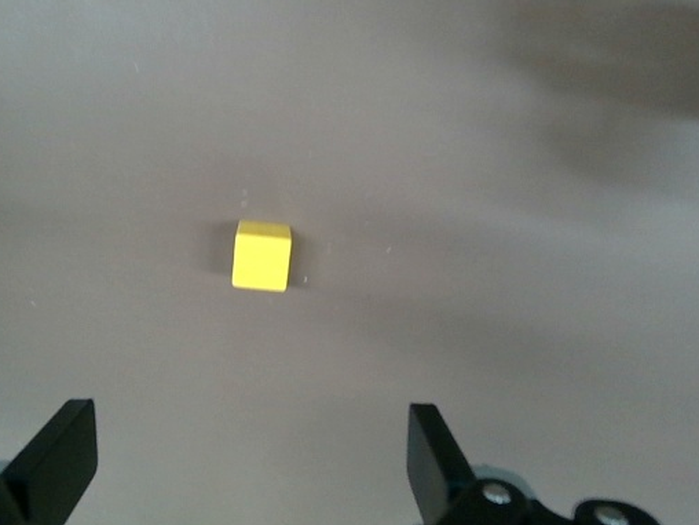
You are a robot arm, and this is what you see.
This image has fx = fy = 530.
jaw tip to the block located at [262, 256] distance	310 millimetres
